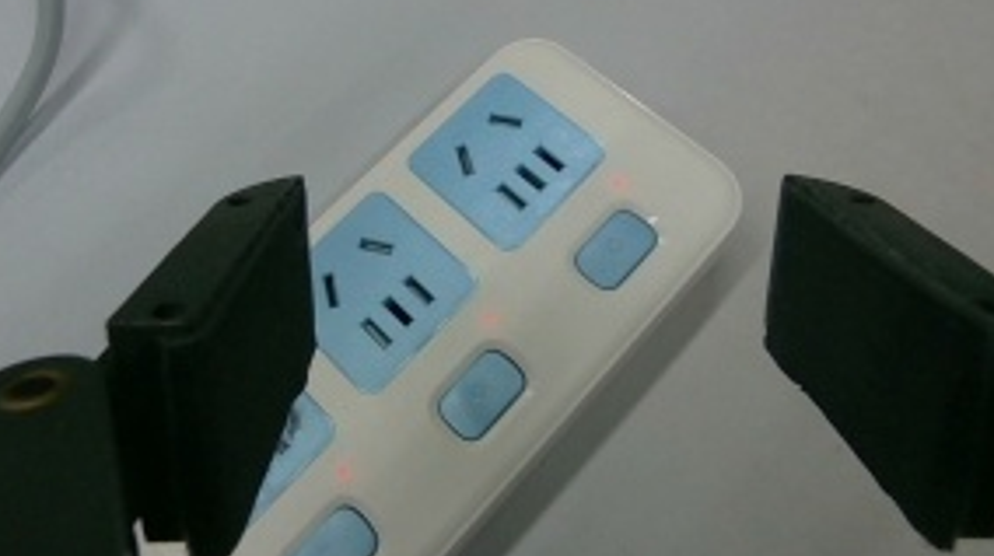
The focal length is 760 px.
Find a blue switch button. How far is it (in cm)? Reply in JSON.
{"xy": [621, 246], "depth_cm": 16.7}
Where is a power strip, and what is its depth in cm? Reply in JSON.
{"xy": [523, 236], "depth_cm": 16.9}
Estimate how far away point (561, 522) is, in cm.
17.3
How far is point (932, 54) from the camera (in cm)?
21.5
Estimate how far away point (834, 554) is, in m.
0.166
